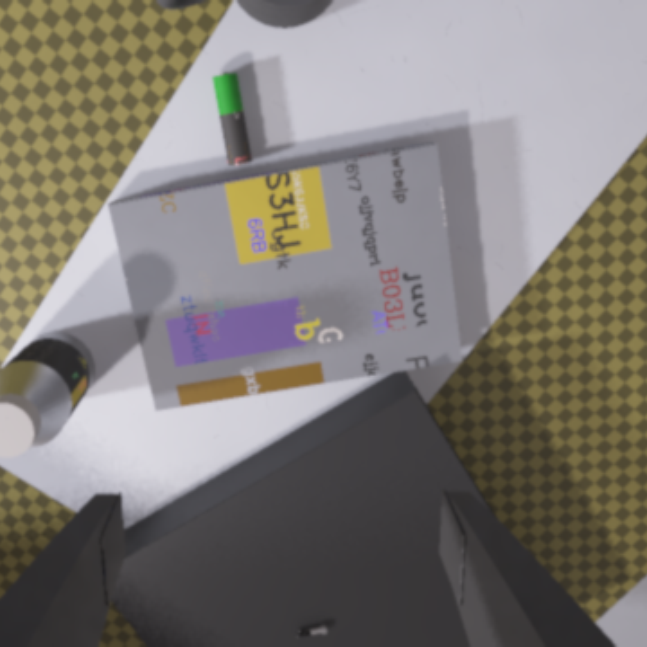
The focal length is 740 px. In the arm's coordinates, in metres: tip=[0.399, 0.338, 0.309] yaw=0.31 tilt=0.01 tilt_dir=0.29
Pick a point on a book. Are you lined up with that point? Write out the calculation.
Book: pixel (290, 277)
Going straight down, the gripper lands at: (272, 279)
Offset right in the picture ≈ 0.011 m
Offset up in the picture ≈ 0.001 m
Picture right, in the arm's axes = (cos(yaw), sin(yaw)) = (cos(0.31), sin(0.31)) = (0.952, 0.305)
Picture up, in the arm's axes = (-sin(yaw), cos(yaw)) = (-0.305, 0.952)
Move = offset right · picture right + offset up · picture up = 0.011 · (0.952, 0.305) + 0.001 · (-0.305, 0.952) = (0.010, 0.004) m
Target = tip + move = (0.399, 0.338) + (0.010, 0.004) = (0.409, 0.342) m
Distance to move = √(0.010² + 0.004²) = 0.011 m
Lined up (within 0.02 m)? 0.011 < 0.02, so yes
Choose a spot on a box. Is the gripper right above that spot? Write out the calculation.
Box: pixel (308, 538)
Going straight down, the gripper lands at: (272, 279)
Offset right in the picture ≈ 0.020 m
Offset up in the picture ≈ -0.158 m
Picture right, in the arm's axes = (cos(yaw), sin(yaw)) = (cos(0.31), sin(0.31)) = (0.952, 0.305)
Picture up, in the arm's axes = (-sin(yaw), cos(yaw)) = (-0.305, 0.952)
Move = offset right · picture right + offset up · picture up = 0.020 · (0.952, 0.305) + (-0.158) · (-0.305, 0.952) = (0.067, -0.144) m
Target = tip + move = (0.399, 0.338) + (0.067, -0.144) = (0.466, 0.194) m
Distance to move = √(0.067² + (-0.144)²) = 0.159 m
Lined up (within 0.02 m)? 0.159 ≥ 0.02, so no
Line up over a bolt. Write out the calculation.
Bolt: pixel (313, 631)
Going straight down, the gripper lands at: (272, 279)
Offset right in the picture ≈ 0.023 m
Offset up in the picture ≈ -0.220 m
Picture right, in the arm's axes = (cos(yaw), sin(yaw)) = (cos(0.31), sin(0.31)) = (0.952, 0.305)
Picture up, in the arm's axes = (-sin(yaw), cos(yaw)) = (-0.305, 0.952)
Move = offset right · picture right + offset up · picture up = 0.023 · (0.952, 0.305) + (-0.220) · (-0.305, 0.952) = (0.089, -0.202) m
Target = tip + move = (0.399, 0.338) + (0.089, -0.202) = (0.488, 0.136) m
Distance to move = √(0.089² + (-0.202)²) = 0.221 m
Lined up already (within 0.02 m)? 0.221 ≥ 0.02, so no
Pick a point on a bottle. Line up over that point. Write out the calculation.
Bottle: pixel (35, 394)
Going straight down, the gripper lands at: (272, 279)
Offset right in the picture ≈ -0.126 m
Offset up in the picture ≈ -0.047 m
Picture right, in the arm's axes = (cos(yaw), sin(yaw)) = (cos(0.31), sin(0.31)) = (0.952, 0.305)
Picture up, in the arm's axes = (-sin(yaw), cos(yaw)) = (-0.305, 0.952)
Move = offset right · picture right + offset up · picture up = -0.126 · (0.952, 0.305) + (-0.047) · (-0.305, 0.952) = (-0.106, -0.083) m
Target = tip + move = (0.399, 0.338) + (-0.106, -0.083) = (0.293, 0.255) m
Distance to move = √((-0.106)² + (-0.083)²) = 0.135 m
Lined up already (within 0.02 m)? 0.135 ≥ 0.02, so no
